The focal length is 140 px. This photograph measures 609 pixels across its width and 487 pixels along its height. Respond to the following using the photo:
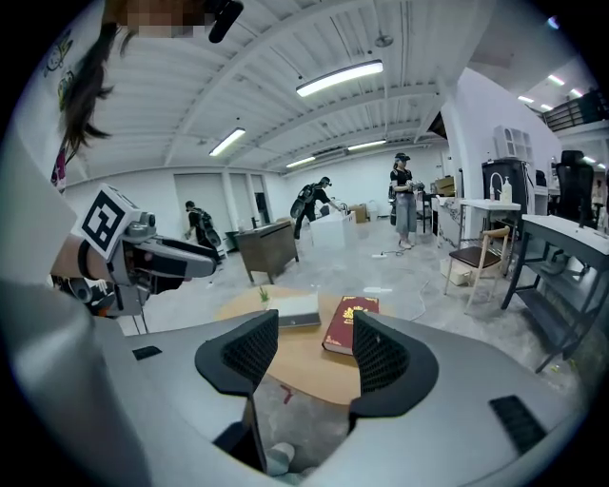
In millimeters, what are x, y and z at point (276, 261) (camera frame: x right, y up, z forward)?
(-495, -264, 2004)

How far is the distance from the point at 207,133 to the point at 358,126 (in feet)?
12.413

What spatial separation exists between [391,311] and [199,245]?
2.344 feet

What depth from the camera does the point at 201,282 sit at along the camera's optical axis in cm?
251.4

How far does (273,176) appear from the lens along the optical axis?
530.8 cm

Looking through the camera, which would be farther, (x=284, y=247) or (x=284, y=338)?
(x=284, y=247)

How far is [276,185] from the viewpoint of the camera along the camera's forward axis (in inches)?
212.42

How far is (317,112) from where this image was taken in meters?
2.355

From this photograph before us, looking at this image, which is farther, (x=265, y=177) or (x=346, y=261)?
(x=265, y=177)

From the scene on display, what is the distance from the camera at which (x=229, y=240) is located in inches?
171.93

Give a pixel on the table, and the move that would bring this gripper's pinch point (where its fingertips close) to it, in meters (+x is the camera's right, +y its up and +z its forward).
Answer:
[313, 366], offset (0.015, -0.365, 0.289)

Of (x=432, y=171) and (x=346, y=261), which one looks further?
(x=432, y=171)

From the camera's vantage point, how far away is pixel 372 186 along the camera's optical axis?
201.55 inches

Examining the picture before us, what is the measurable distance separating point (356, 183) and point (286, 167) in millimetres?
2865

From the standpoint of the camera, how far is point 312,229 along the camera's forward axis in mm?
3113

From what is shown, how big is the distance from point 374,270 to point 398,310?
2.549 ft

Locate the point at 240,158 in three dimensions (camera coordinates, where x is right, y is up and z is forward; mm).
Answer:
(-2153, 2561, 3740)

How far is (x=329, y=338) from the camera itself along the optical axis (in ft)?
1.489
